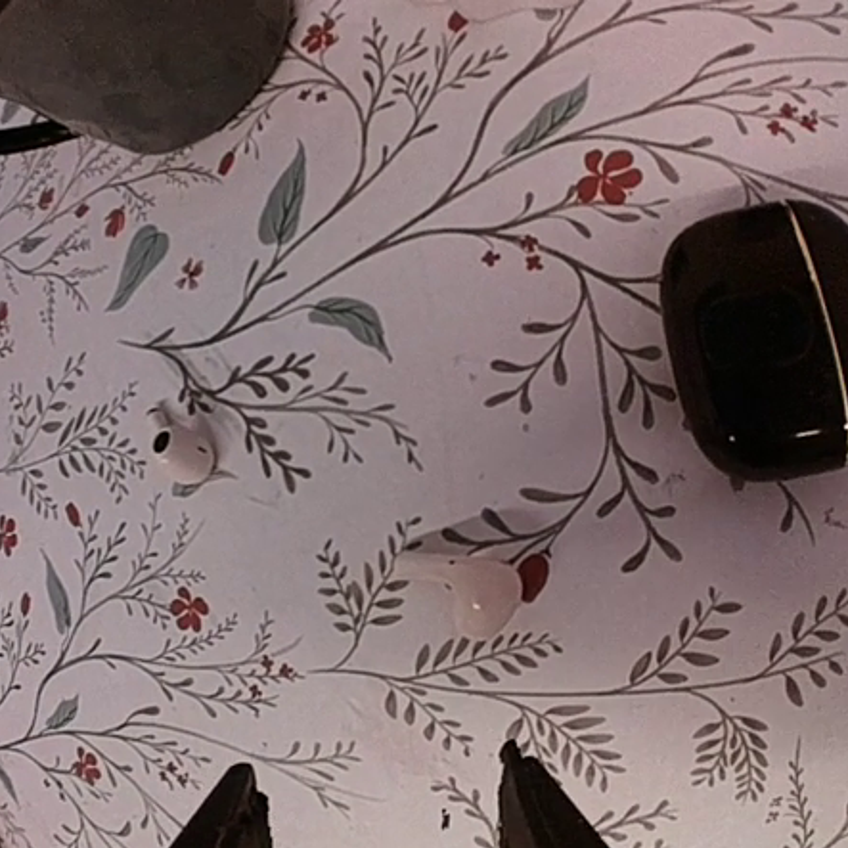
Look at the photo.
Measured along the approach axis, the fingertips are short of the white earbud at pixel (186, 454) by 94 millimetres.
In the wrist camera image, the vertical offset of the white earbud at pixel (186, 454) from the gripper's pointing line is 14 millimetres up.
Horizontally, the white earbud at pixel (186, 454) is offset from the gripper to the left.
